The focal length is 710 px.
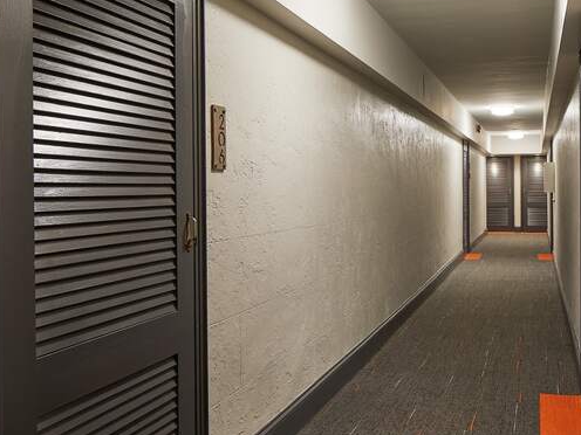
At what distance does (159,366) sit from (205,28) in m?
1.20

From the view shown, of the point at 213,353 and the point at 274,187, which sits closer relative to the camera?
the point at 213,353

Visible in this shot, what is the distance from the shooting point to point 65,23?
5.92 feet

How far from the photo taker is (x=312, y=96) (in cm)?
378

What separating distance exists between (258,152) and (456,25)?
2.87 metres

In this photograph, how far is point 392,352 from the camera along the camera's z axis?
5.22 metres

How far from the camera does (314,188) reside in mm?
3804

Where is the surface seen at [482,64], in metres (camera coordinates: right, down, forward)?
(1.89, -1.51, 7.10)

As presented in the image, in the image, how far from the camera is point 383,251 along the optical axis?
5614mm

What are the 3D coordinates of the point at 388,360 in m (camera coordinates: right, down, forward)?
(0.68, 1.00, 4.98)

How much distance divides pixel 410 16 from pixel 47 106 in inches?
149

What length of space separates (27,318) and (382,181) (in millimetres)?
4204

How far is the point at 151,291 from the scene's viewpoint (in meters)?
2.22

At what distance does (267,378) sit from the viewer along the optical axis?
3167 millimetres

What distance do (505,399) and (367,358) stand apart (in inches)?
42.9

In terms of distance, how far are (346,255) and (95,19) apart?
9.17ft

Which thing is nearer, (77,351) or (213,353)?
(77,351)

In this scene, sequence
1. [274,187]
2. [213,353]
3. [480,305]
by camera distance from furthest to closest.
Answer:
[480,305], [274,187], [213,353]

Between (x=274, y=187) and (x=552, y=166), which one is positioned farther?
(x=552, y=166)

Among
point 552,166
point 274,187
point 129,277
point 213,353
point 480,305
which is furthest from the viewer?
point 552,166

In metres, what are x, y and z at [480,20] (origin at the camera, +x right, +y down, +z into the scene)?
(1.36, -1.41, 5.13)

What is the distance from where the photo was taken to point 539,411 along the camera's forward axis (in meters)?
3.86

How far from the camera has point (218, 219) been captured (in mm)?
2668
